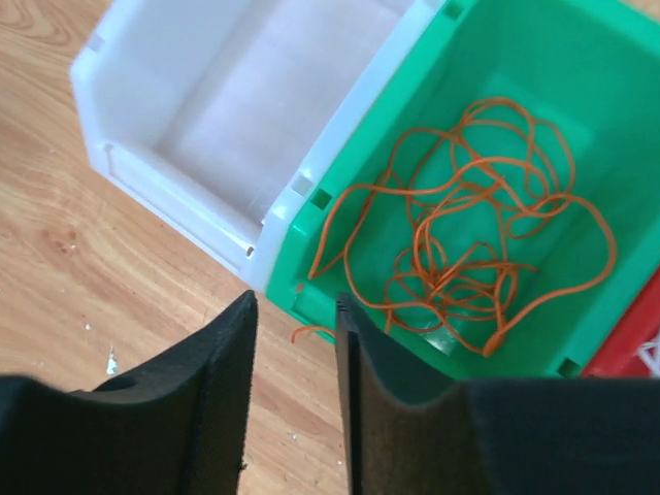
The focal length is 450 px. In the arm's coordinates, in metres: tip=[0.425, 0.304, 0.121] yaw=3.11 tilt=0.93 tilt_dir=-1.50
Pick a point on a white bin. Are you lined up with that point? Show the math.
White bin: at (227, 87)
Where the gripper would land, going straight down: (320, 293)
Gap right in the image: about -0.061 m
Gap up in the image: about 0.119 m
Image right, in the arm's axes = (cos(yaw), sin(yaw)) = (cos(3.11), sin(3.11)) = (-1.000, 0.032)
Image up, in the arm's axes = (-sin(yaw), cos(yaw)) = (-0.032, -1.000)
Move = gap right * image right + gap up * image up = -0.061 * (-1.000, 0.032) + 0.119 * (-0.032, -1.000) = (0.057, -0.121) m
New position = tip + move = (0.425, 0.304) + (0.057, -0.121) = (0.482, 0.183) m
Distance to move = sqrt(0.057^2 + (-0.121)^2) = 0.134 m
Lined up (within 0.02 m)? 0.134 >= 0.02, so no
